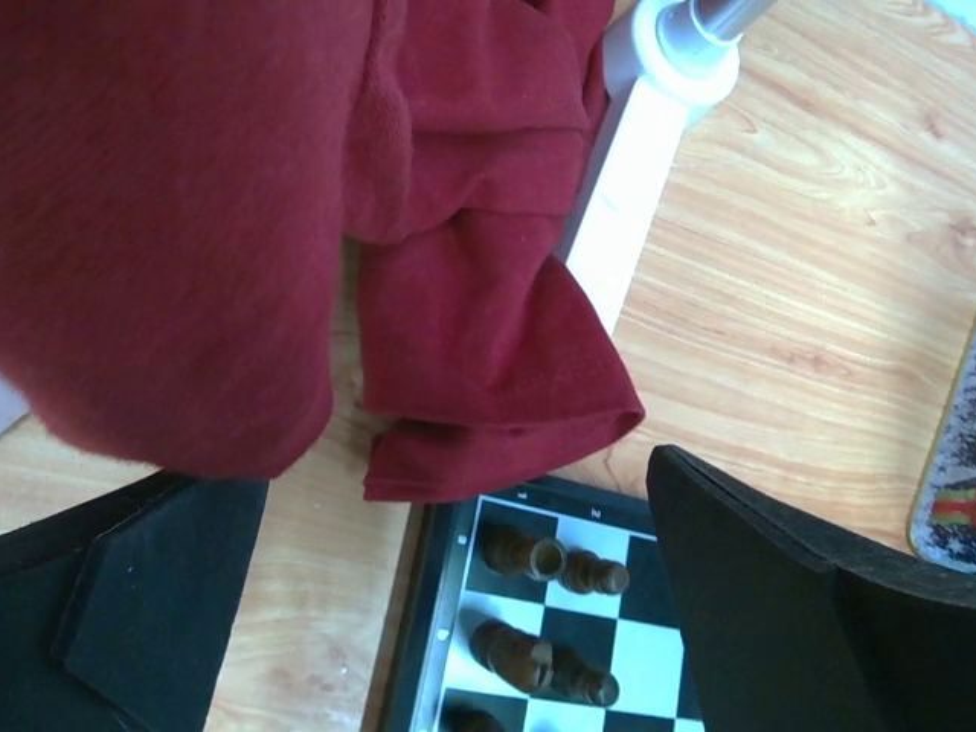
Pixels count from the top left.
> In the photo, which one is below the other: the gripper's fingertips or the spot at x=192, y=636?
the spot at x=192, y=636
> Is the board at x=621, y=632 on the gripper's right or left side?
right
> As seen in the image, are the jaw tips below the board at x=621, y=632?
no
